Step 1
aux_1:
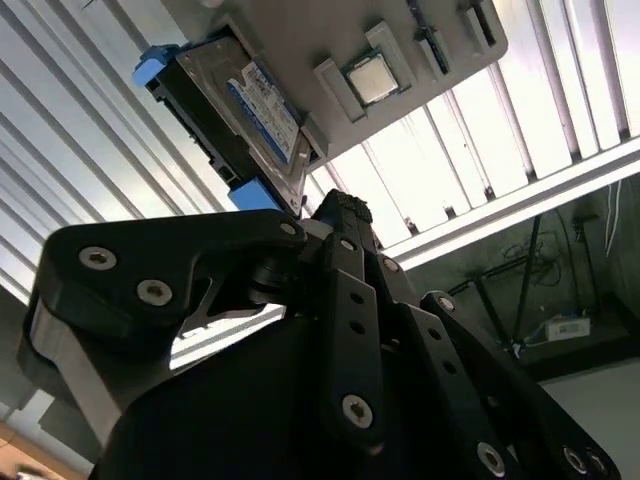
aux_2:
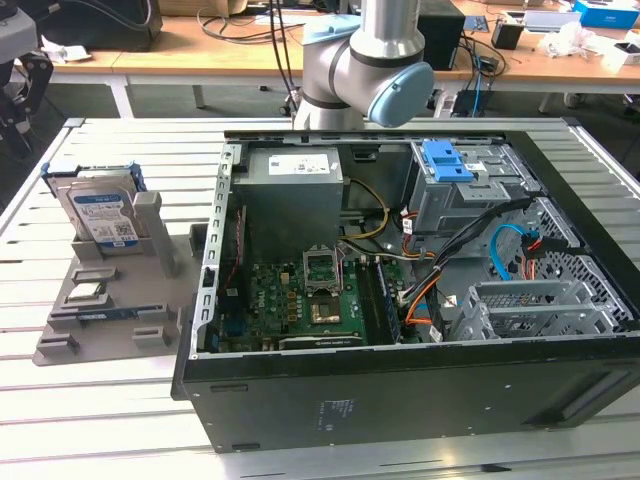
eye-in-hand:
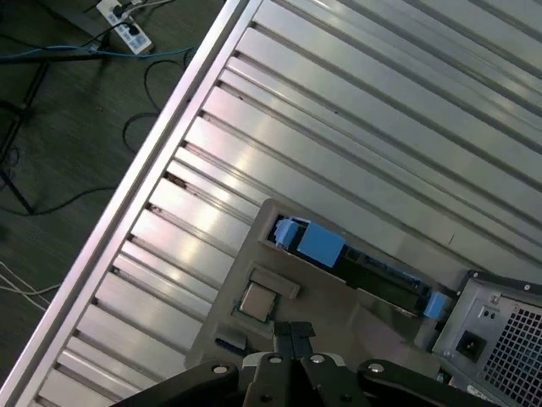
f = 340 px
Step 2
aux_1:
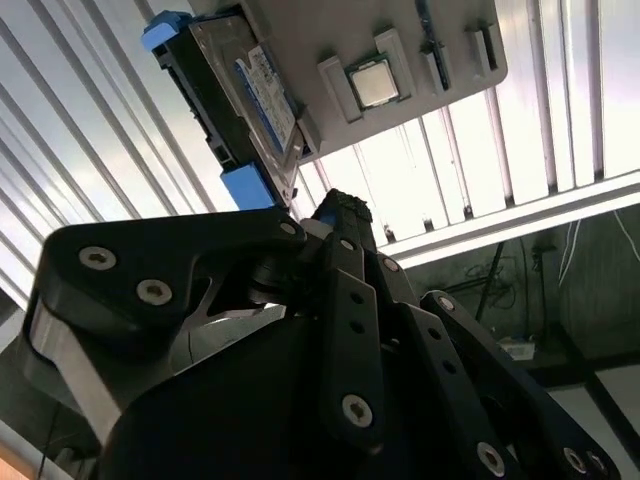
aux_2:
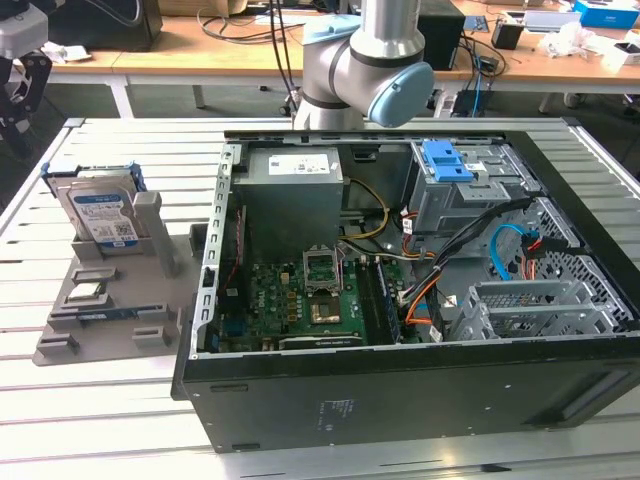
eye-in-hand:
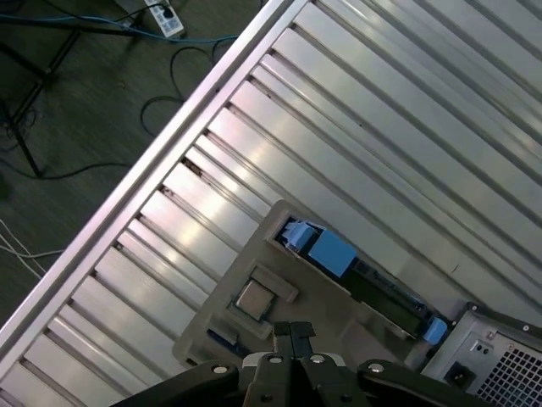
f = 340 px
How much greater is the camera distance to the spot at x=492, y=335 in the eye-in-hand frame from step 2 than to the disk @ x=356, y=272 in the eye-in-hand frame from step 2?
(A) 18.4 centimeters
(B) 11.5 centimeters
B
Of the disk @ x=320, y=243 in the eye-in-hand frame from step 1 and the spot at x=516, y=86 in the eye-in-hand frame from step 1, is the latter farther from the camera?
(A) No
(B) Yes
B
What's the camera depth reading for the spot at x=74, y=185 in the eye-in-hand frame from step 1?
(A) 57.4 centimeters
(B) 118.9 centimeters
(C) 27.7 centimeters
B
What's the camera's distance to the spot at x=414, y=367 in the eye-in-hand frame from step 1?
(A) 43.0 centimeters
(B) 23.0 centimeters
B
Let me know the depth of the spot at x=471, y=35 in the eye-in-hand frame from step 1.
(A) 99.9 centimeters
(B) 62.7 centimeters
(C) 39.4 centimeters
C
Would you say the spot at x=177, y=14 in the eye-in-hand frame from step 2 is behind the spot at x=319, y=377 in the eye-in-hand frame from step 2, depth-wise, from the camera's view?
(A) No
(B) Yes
B
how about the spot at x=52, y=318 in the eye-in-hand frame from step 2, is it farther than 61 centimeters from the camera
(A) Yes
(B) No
B
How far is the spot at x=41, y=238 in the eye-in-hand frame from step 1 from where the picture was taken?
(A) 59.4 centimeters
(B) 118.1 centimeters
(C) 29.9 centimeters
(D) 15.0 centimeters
B
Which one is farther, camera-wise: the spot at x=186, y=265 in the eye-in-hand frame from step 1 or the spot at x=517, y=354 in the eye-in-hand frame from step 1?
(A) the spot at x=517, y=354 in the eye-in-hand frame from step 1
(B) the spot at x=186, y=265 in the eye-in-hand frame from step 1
B
